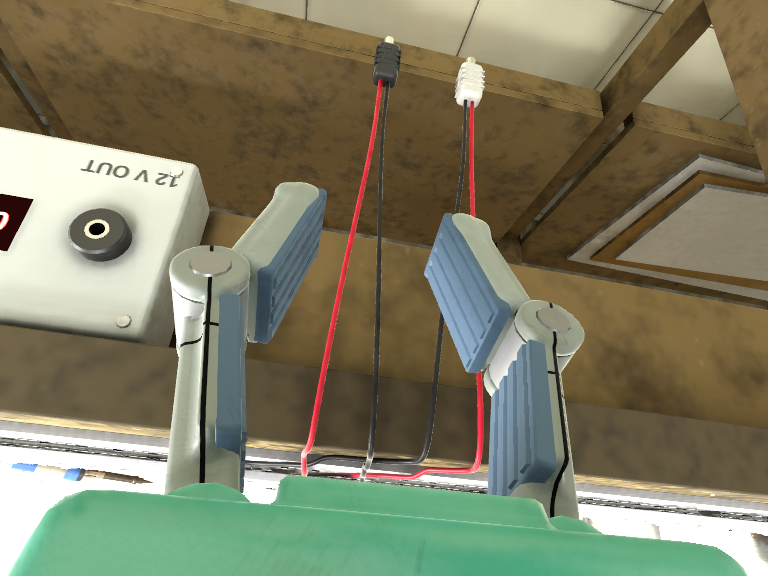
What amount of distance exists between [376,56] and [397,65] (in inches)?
0.49

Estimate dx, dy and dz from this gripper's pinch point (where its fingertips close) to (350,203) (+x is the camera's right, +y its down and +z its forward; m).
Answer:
(-0.079, -0.194, 0.957)

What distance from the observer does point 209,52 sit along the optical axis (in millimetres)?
738

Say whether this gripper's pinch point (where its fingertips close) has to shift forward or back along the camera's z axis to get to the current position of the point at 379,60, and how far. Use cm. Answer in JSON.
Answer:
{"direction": "forward", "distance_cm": 11.7}

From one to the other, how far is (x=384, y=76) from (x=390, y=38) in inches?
1.23

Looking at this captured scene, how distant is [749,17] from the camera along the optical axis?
1.705 ft

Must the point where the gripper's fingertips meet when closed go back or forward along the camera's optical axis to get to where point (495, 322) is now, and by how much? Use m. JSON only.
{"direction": "back", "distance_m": 0.025}

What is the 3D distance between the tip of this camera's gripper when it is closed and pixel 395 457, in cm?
9.5

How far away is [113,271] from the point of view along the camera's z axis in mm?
188

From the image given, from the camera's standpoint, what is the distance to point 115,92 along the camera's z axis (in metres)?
0.832

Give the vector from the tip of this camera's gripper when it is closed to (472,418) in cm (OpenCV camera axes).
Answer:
(3.8, 6.4, 5.7)

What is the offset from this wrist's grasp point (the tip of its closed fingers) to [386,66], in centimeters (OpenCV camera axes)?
(0.3, -10.9, 11.5)

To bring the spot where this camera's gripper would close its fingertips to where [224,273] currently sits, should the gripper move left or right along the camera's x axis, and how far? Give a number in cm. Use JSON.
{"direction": "left", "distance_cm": 2.9}

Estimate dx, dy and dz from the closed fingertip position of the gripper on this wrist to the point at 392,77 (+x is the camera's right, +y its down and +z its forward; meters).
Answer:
(0.006, -0.104, 0.116)

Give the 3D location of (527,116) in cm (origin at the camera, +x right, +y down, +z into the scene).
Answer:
(25.6, -30.6, 80.0)

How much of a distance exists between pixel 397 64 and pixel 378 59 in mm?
11

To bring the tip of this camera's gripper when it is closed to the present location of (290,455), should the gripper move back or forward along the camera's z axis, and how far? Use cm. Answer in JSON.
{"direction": "forward", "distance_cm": 7.1}

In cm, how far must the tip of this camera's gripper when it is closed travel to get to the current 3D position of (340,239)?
14.1

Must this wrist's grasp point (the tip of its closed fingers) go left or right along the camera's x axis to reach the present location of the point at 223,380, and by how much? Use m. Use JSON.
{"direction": "left", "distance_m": 0.023}

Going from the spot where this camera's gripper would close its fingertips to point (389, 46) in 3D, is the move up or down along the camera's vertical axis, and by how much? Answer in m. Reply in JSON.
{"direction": "up", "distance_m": 0.124}
